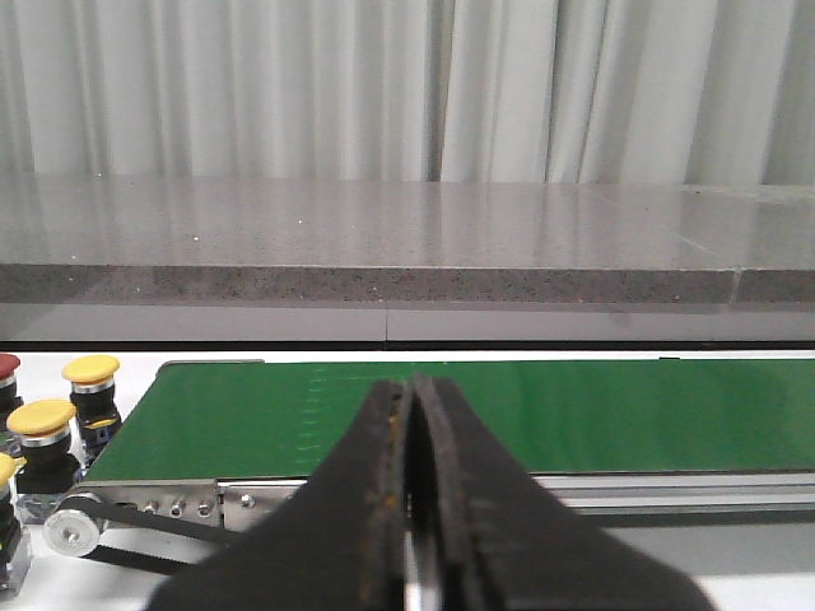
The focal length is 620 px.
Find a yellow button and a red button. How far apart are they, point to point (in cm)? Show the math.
Yellow button: at (85, 369), depth ≈ 46.1 cm
Red button: at (9, 362), depth ≈ 46.8 cm
Offset in the image plane ≈ 6.1 cm
Depth offset = 46.8 − 46.1 = 0.7 cm
Distance = √(offset in the image plane² + depth offset²) = √(6.1² + 0.7²) = 6.1 cm
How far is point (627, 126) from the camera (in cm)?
122.6
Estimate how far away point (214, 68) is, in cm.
111.2
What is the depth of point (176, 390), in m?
0.445
